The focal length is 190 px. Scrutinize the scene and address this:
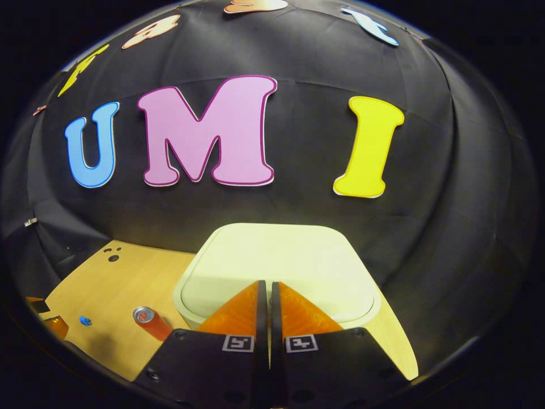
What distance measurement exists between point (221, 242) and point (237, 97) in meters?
0.328

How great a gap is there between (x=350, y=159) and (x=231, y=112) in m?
0.293

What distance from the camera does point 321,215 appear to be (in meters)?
0.478

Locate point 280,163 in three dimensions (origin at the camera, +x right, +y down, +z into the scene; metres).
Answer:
(0.018, -0.104, 0.404)

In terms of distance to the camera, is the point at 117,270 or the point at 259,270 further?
the point at 117,270

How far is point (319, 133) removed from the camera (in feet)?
1.204

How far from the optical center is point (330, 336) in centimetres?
6.2

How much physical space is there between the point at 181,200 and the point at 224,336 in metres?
0.460

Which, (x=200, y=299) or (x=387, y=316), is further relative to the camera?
(x=387, y=316)

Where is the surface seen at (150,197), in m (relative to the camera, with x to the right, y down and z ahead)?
(-0.354, -0.025, 0.447)

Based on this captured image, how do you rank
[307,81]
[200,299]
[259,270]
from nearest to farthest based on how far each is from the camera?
[200,299], [259,270], [307,81]

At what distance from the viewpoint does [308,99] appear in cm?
32.8

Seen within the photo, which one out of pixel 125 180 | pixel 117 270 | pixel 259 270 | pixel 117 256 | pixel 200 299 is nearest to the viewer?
pixel 200 299

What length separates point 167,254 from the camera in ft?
2.012

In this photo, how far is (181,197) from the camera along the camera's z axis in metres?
0.450

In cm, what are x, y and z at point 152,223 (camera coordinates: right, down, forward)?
(-39.8, 6.9, 51.4)

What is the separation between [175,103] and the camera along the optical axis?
12.34 inches

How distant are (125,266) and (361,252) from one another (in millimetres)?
875

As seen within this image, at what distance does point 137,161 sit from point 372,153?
0.602m

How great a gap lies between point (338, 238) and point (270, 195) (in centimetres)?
22.6

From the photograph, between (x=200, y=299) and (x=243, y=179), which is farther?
(x=243, y=179)

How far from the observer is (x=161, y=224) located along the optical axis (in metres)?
0.517

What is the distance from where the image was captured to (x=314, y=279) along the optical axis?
0.568ft
